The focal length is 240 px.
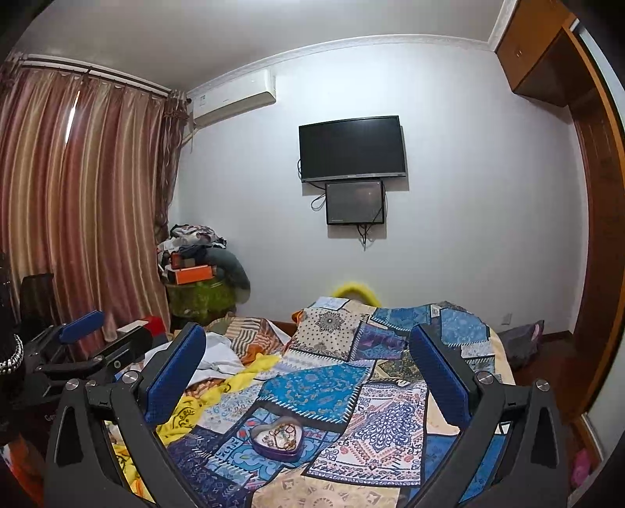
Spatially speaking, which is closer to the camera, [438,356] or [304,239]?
[438,356]

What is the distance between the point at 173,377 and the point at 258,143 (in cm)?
203.9

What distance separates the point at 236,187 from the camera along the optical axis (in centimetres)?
194.9

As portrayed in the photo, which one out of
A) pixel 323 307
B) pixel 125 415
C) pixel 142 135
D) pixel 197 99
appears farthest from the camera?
pixel 197 99

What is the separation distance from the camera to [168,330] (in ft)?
5.659

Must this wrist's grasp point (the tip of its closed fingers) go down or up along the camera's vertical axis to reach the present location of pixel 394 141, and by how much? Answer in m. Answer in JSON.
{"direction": "up", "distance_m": 0.826}

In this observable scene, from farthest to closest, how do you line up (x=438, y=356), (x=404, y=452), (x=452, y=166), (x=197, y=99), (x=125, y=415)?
(x=197, y=99) → (x=452, y=166) → (x=404, y=452) → (x=438, y=356) → (x=125, y=415)

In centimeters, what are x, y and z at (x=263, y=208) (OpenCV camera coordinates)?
(-32.7, -40.1, 188.8)

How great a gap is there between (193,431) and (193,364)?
1.678 ft

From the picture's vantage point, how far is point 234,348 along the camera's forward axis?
113.9cm

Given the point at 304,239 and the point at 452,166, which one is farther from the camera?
the point at 304,239

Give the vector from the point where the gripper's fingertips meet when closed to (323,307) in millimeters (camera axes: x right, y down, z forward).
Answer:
(76, 160, 830)

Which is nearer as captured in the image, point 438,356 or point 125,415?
point 125,415

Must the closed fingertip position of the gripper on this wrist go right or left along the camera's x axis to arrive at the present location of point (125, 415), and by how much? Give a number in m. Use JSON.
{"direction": "left", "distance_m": 0.058}

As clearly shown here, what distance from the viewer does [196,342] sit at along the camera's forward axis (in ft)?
0.344

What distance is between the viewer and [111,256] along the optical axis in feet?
4.698

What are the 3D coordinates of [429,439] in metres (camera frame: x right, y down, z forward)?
(0.214, 0.309, 0.284)

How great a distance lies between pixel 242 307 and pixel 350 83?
6.921 feet

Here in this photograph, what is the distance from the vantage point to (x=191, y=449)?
13.12 inches

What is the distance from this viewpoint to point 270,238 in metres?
1.902

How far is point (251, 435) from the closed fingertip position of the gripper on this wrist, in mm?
375

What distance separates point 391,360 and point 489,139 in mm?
1677

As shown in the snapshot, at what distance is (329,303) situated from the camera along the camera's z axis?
101.4 cm

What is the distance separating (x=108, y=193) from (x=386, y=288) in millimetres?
2271

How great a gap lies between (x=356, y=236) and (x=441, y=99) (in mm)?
1265

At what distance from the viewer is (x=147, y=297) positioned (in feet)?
5.405

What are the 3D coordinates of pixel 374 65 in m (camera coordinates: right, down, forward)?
(0.550, -1.516, 1.386)
